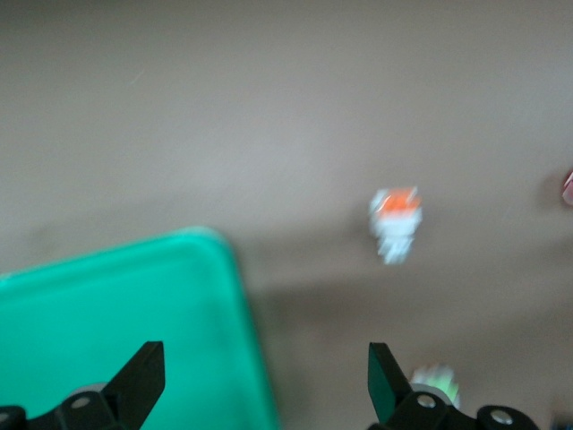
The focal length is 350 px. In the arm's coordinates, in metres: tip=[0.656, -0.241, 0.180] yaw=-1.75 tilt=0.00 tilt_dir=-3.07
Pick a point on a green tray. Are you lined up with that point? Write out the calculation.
Green tray: at (76, 317)
Spot straight below the gripper: (279, 263)
Gap right in the image ≈ -0.211 m
Gap up in the image ≈ -0.052 m
Image right, in the arm's axes = (cos(yaw), sin(yaw)) = (cos(-1.75), sin(-1.75)) = (-0.178, -0.984)
Image up, in the arm's axes = (-sin(yaw), cos(yaw)) = (0.984, -0.178)
Move = gap right * image right + gap up * image up = -0.211 * (-0.178, -0.984) + (-0.052) * (0.984, -0.178) = (-0.014, 0.217) m
New position = tip + move = (0.656, -0.241) + (-0.014, 0.217) = (0.642, -0.024) m
Distance to move = sqrt((-0.014)^2 + 0.217^2) = 0.217 m
Lined up (within 0.02 m)? 0.217 >= 0.02, so no
